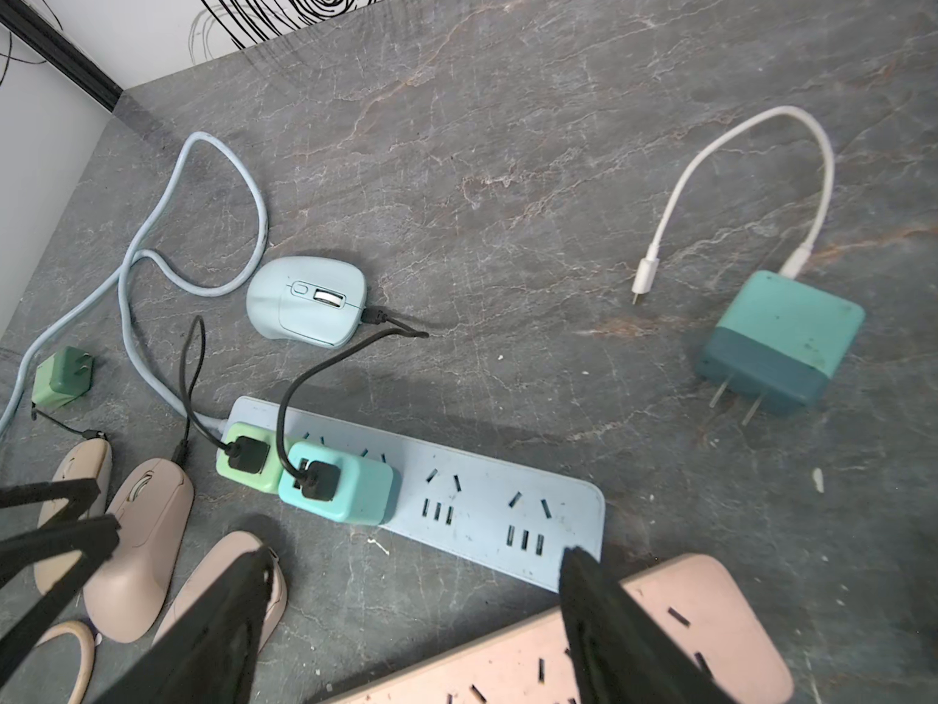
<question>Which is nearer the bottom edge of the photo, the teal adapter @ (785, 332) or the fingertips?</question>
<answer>The fingertips.</answer>
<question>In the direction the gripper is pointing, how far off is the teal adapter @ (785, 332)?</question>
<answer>90 millimetres.</answer>
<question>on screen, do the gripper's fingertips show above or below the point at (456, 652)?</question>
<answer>Above.</answer>
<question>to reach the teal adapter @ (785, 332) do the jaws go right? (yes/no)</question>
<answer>Yes.</answer>
